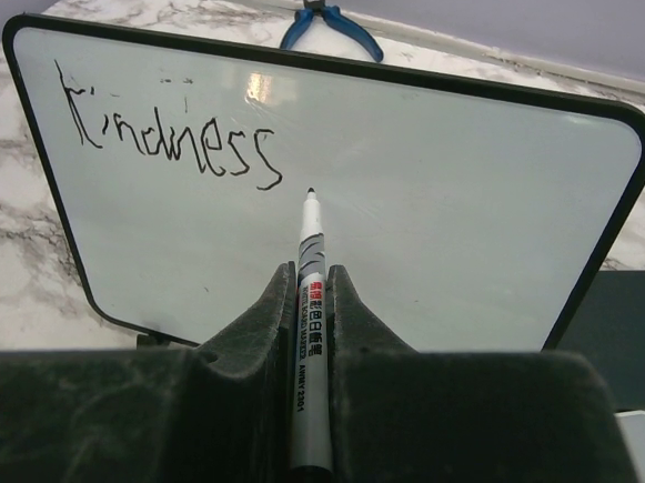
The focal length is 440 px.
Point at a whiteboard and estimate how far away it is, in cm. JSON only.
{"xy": [471, 194], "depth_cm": 19.1}
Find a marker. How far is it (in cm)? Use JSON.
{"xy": [311, 449], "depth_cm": 7.5}
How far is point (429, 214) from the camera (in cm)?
20.2
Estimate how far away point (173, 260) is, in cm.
26.7
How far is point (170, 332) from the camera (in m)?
0.307
